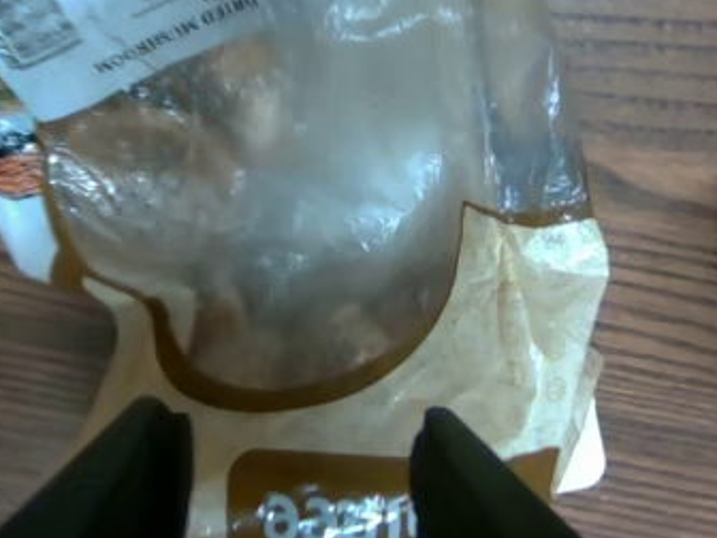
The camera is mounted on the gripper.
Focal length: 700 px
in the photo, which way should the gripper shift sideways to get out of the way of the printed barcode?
right
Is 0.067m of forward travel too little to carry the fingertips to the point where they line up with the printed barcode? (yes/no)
No.
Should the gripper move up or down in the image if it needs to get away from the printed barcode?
down
